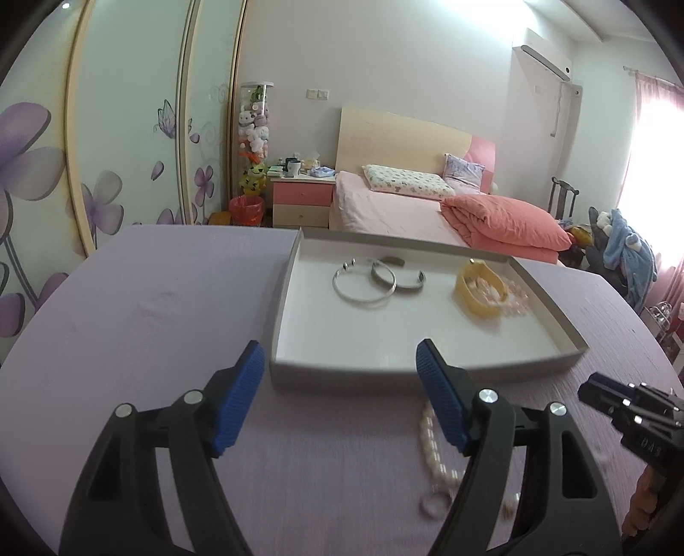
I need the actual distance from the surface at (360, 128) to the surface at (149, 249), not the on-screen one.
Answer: The direct distance between the surface at (360, 128) and the surface at (149, 249) works out to 78.2 inches.
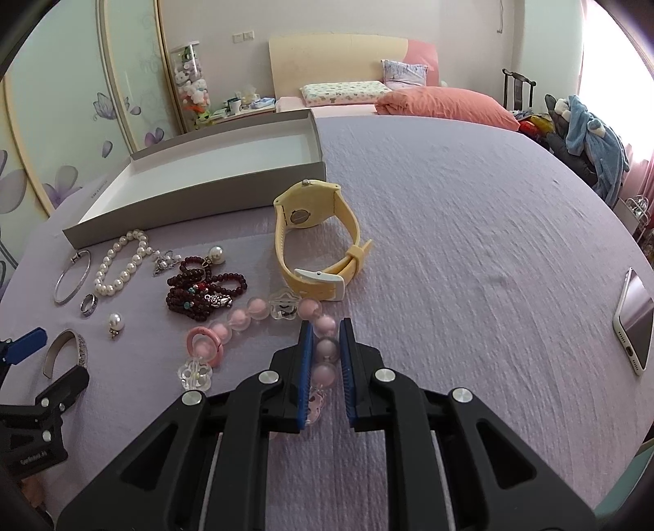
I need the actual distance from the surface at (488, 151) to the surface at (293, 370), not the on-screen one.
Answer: The direct distance between the surface at (488, 151) and the surface at (293, 370) works out to 15.7 inches.
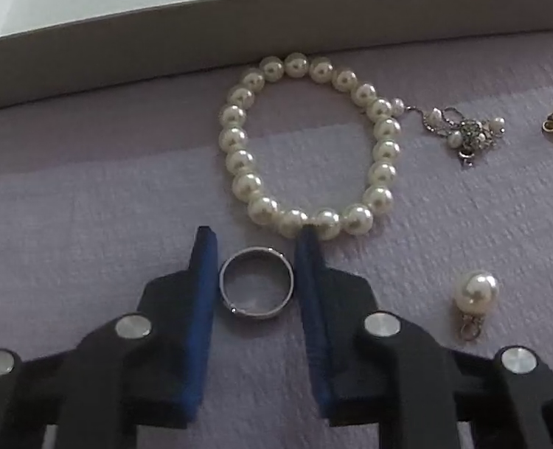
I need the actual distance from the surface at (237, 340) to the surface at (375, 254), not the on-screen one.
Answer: The direct distance between the surface at (237, 340) and the surface at (375, 254) works out to 1.9 inches.
